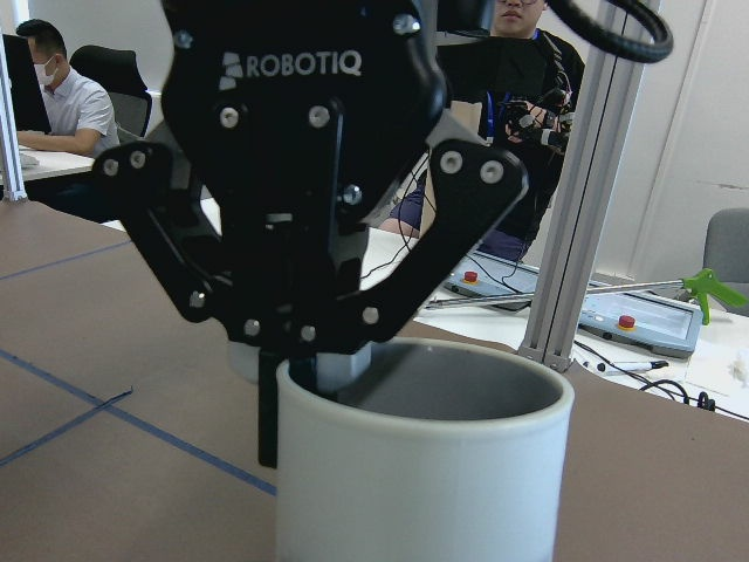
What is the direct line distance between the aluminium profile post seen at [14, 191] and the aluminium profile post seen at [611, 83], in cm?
Approximately 121.9 cm.
